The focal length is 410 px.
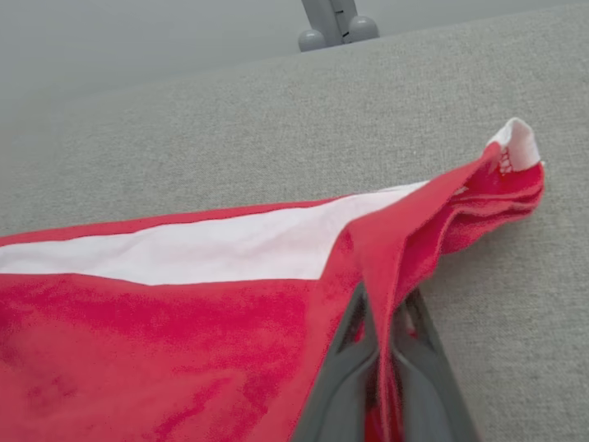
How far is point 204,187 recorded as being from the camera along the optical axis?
0.239 meters

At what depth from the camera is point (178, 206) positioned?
235 mm

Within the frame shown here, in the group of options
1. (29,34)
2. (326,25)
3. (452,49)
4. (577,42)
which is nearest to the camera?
(577,42)

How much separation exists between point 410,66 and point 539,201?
14.5 centimetres

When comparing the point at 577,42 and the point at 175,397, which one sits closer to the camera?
the point at 175,397

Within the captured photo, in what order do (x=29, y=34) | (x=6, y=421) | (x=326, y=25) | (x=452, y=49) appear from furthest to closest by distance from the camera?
(x=29, y=34) → (x=326, y=25) → (x=452, y=49) → (x=6, y=421)

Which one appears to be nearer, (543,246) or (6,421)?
(543,246)

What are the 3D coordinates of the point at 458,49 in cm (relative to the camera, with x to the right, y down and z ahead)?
(10.6, -11.2, 25.7)

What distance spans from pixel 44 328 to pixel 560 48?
30.8 cm

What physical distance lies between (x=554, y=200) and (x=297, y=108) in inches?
6.45

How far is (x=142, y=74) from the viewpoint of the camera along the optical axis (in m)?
0.690

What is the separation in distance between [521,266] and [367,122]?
122 millimetres

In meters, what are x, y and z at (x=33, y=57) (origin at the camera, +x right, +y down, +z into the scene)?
(-0.384, -0.243, 0.703)

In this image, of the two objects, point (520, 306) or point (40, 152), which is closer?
point (520, 306)

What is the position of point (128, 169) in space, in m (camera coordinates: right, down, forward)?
(-0.099, -0.030, 0.275)

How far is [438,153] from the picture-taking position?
0.646 feet

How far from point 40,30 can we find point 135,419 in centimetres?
68.1

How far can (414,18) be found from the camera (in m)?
0.541

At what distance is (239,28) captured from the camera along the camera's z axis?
0.600m

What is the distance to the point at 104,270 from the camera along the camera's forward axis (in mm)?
211

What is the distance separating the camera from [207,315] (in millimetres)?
174

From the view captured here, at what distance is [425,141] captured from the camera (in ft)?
0.673

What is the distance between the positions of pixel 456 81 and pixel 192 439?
0.732 ft
